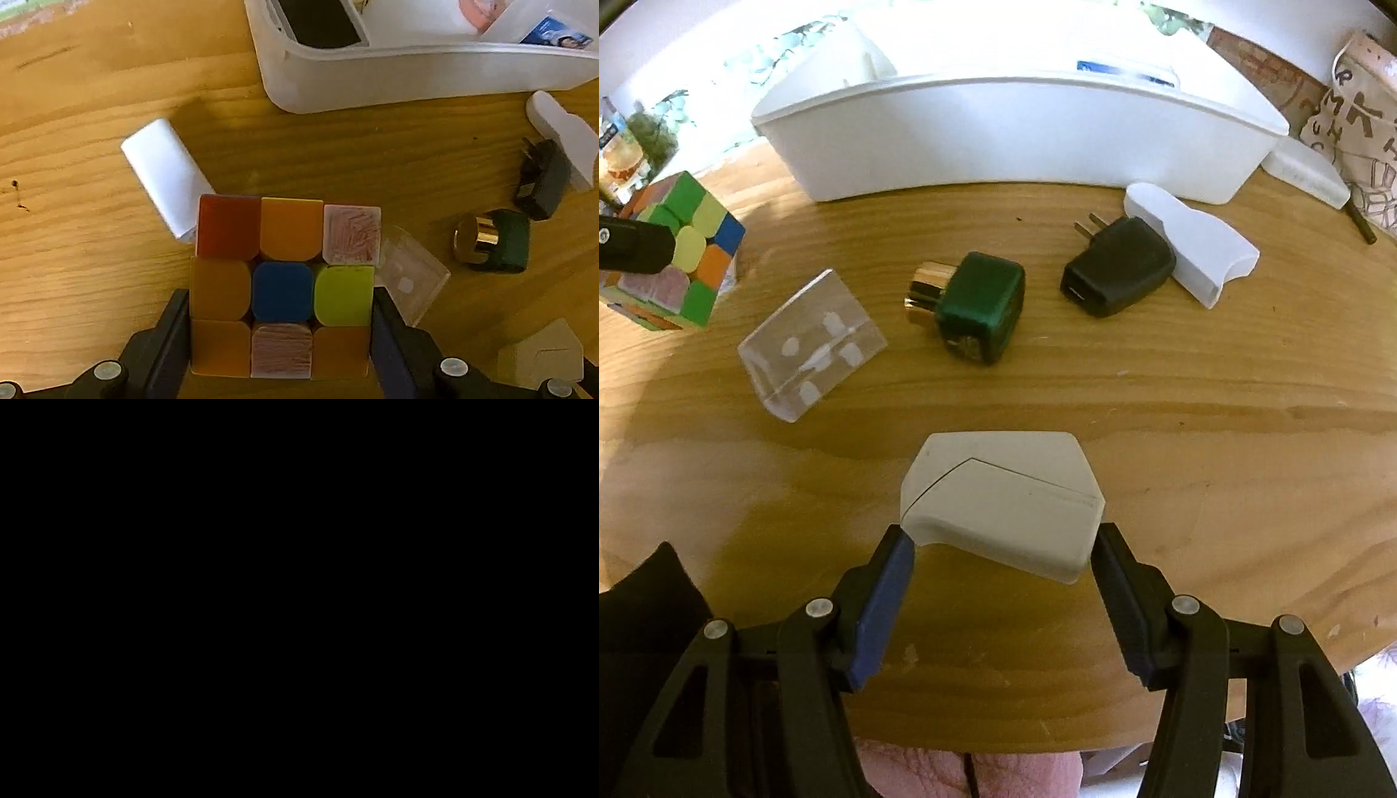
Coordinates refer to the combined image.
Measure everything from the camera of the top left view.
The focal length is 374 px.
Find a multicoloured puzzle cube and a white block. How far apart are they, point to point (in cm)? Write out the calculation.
Multicoloured puzzle cube: at (283, 284), depth: about 9.8 cm
White block: at (167, 165), depth: about 16.9 cm
Gap in the image plane: about 6.6 cm
Depth gap = 16.9 - 9.8 = 7.1 cm
Straight-line distance = sqrt(gap in the image plane^2 + depth gap^2) = sqrt(6.6^2 + 7.1^2) = 9.7 cm
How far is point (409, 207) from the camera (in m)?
0.225
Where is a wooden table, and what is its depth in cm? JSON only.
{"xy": [3, 269], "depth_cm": 19.2}
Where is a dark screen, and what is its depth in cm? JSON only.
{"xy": [319, 7], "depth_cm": 20.6}
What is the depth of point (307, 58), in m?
0.143
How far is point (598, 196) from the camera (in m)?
0.247
